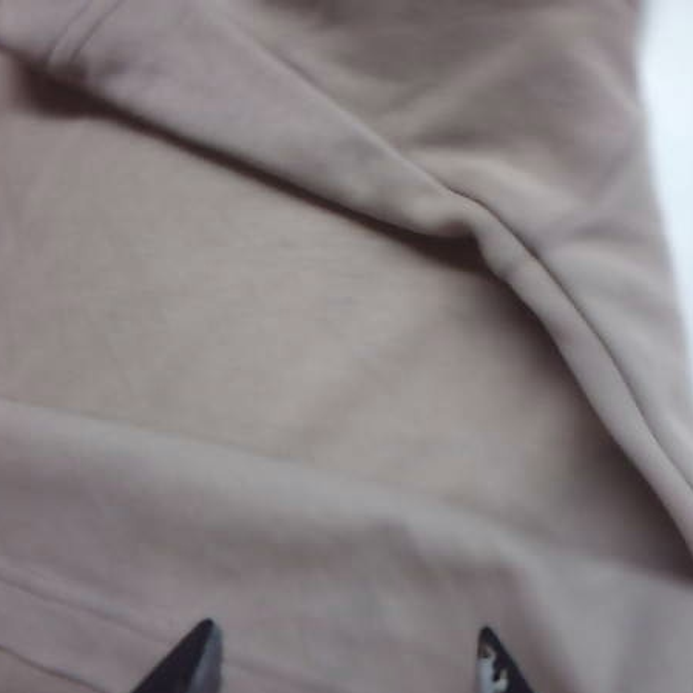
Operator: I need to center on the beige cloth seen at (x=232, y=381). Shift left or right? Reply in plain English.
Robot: Left, judging by the image.
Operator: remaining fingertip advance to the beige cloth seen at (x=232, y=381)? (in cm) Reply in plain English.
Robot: It's 10.6 centimetres.
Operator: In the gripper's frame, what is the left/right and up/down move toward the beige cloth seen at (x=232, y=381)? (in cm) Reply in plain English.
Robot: The gripper should go 4.4 centimetres to the left and 2.7 centimetres down.
